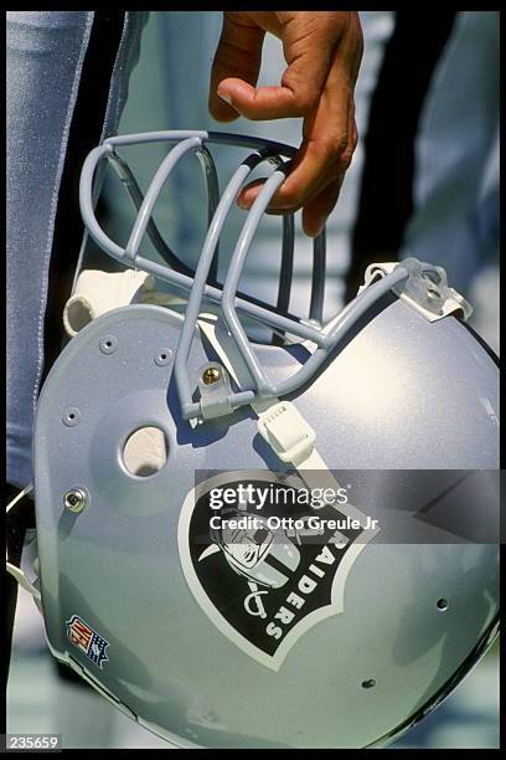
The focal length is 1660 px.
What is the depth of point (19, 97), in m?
1.012
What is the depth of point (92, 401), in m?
0.940
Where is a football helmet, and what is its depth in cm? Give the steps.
Location: (272, 435)
Opposite edges: (163, 132), (336, 743)
Size in pixels = √((336 - 163)² + (743 - 132)²) = 635 px
Physical size ≈ 35.1 cm
Distance from the camera = focal length × physical size / size in pixels = 1660 × 35.1 / 635 = 91.8 cm
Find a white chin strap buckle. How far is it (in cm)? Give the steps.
Location: (287, 432)
Opposite edges: (269, 409), (306, 458)
Size in pixels = √((306 - 269)² + (458 - 409)²) = 61 px
Physical size ≈ 3.3 cm
Distance from the camera = focal length × physical size / size in pixels = 1660 × 3.3 / 61 = 89.8 cm
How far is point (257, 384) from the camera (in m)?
0.899
